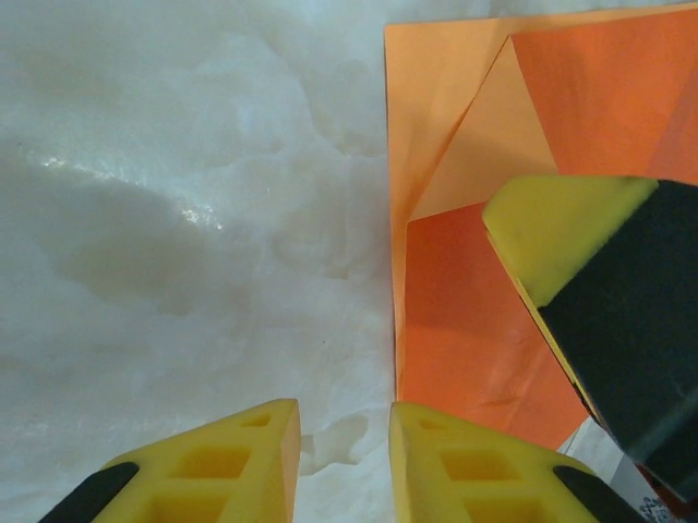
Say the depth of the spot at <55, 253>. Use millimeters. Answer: 95 mm
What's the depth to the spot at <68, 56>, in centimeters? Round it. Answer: 9 cm
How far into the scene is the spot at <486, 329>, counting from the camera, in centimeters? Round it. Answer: 22 cm
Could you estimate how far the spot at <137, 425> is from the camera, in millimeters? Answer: 120 mm
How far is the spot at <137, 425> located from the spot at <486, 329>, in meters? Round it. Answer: 0.17 m
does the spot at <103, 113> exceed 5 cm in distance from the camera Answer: yes
